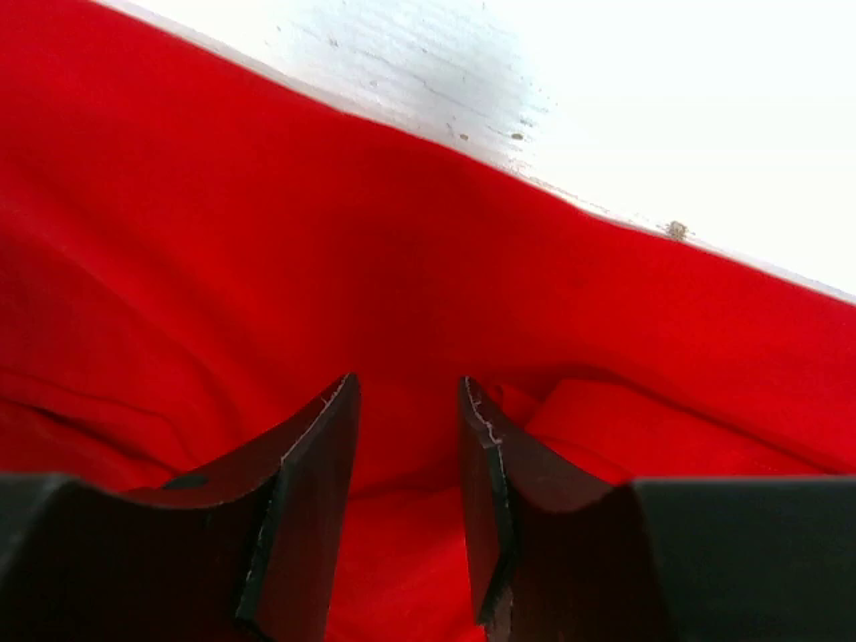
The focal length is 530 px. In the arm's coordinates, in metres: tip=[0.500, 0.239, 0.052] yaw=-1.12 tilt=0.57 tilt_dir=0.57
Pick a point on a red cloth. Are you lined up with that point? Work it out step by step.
Red cloth: pixel (221, 244)
Going straight down, the gripper lands at: (415, 356)
Error right in the image ~ -0.059 m
Error up in the image ~ 0.036 m
Image right, in the arm's axes = (cos(yaw), sin(yaw)) = (cos(-1.12), sin(-1.12)) = (0.436, -0.900)
Image up, in the arm's axes = (-sin(yaw), cos(yaw)) = (0.900, 0.436)
Move = error right * image right + error up * image up = -0.059 * (0.436, -0.900) + 0.036 * (0.900, 0.436) = (0.007, 0.069) m
Goal = tip + move = (0.500, 0.239) + (0.007, 0.069) = (0.507, 0.308) m
Length of the move = sqrt(0.007**2 + 0.069**2) = 0.069 m
Lined up (within 0.02 m)? 0.069 >= 0.02, so no
